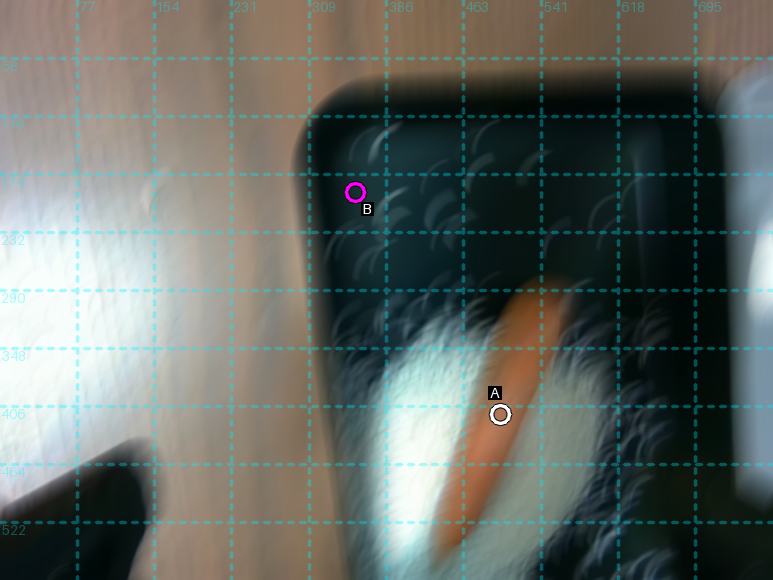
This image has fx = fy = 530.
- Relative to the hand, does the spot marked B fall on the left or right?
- Confirmed: left.
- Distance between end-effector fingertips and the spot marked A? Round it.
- 14 cm in a straight line.
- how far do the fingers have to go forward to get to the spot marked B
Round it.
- Something like 15 cm.
